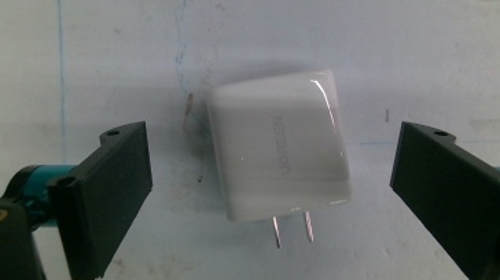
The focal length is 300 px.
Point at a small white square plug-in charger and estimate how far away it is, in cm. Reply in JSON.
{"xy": [274, 114], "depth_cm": 10.3}
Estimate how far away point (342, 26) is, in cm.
12.8
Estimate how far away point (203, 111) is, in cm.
12.8
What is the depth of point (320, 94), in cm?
10.4
